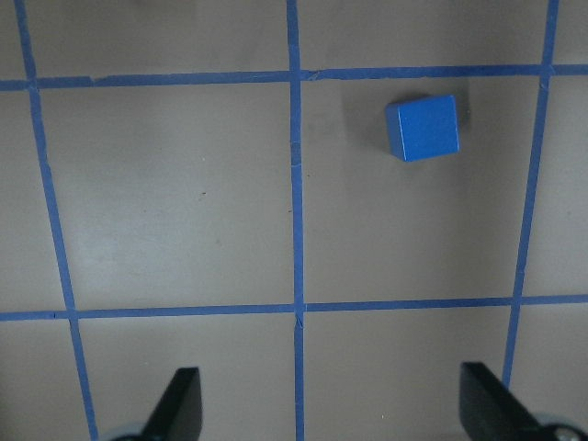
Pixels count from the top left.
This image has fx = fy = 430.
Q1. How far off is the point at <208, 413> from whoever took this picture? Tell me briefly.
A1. Looks like 50.0 cm.

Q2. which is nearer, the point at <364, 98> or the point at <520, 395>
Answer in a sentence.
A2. It looks like the point at <364, 98> is nearer.

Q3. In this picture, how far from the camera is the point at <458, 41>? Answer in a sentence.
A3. It's roughly 39.5 cm from the lens.

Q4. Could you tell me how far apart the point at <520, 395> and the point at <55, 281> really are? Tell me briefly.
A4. Best guess: 54.0 cm.

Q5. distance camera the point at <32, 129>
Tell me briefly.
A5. Roughly 40.8 cm from the viewpoint.

